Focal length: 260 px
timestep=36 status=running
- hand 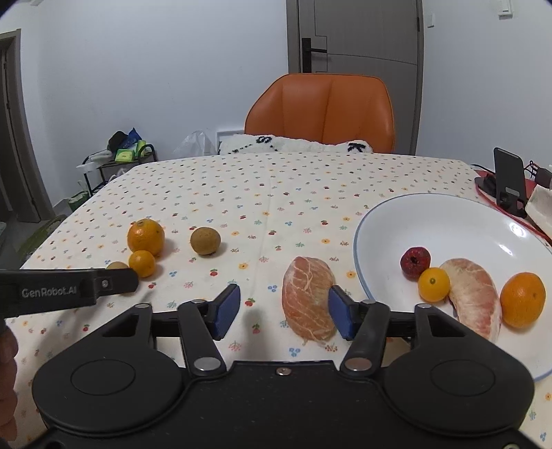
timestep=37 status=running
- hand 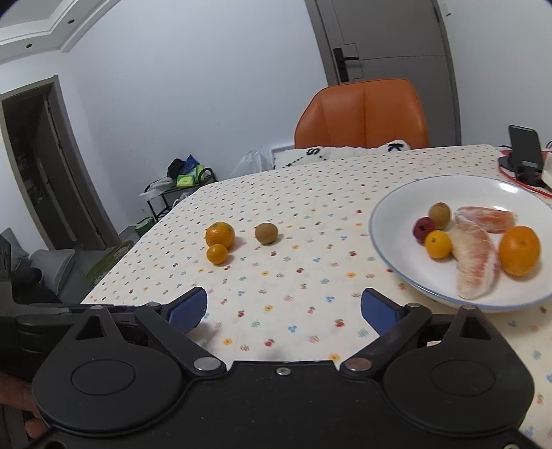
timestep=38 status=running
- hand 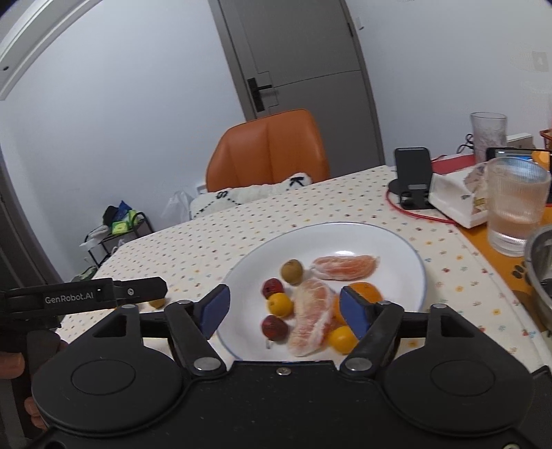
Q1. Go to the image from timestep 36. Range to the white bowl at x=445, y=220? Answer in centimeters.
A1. 22.1 centimeters

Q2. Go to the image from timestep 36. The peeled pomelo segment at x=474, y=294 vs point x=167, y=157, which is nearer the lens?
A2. The peeled pomelo segment at x=474, y=294

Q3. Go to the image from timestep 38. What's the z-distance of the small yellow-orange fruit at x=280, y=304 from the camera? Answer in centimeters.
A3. 24.3 centimeters

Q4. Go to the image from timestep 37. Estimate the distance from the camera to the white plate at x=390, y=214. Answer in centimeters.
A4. 24.4 centimeters

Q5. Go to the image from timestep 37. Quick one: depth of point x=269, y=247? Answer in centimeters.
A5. 30.6 centimeters

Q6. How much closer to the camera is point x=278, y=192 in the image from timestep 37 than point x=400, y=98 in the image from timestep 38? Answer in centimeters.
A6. 74.2 centimeters

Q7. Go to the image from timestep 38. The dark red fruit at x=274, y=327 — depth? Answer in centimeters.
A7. 22.0 centimeters

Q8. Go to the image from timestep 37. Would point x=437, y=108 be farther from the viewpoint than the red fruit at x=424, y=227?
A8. Yes

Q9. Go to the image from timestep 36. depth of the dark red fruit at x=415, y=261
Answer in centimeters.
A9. 17.6 centimeters

